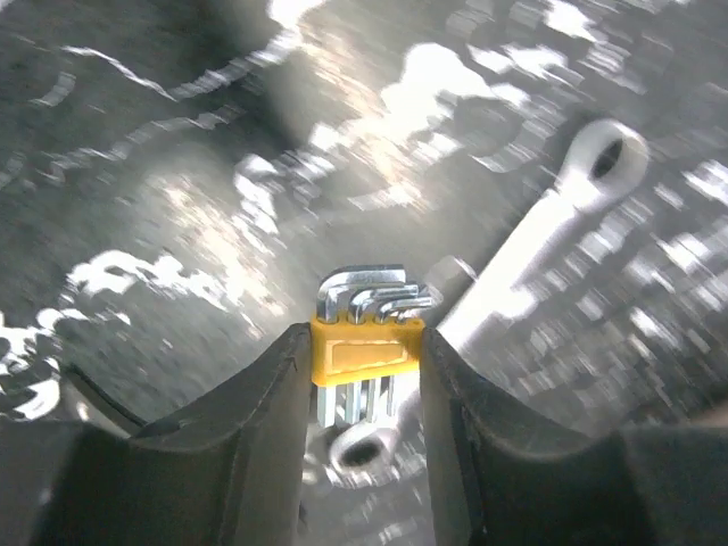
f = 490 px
Which object lies further away from the lens, the hex keys at pixel (367, 337) or the blurred wrench at pixel (549, 222)? Reply in plain English.
Answer:
The blurred wrench, by depth.
Is the spot at (182, 242) more than 50 cm from where the picture was taken? (Y/N)
Answer:
N
Verify: the spot at (366, 316) has smaller depth from the camera than the spot at (605, 43). (Y/N)
Answer:
Y
how far away is the spot at (304, 381) from the camera in this shot
In cm, please. Reply in plain English.
Answer:
It's 12.0 cm away.
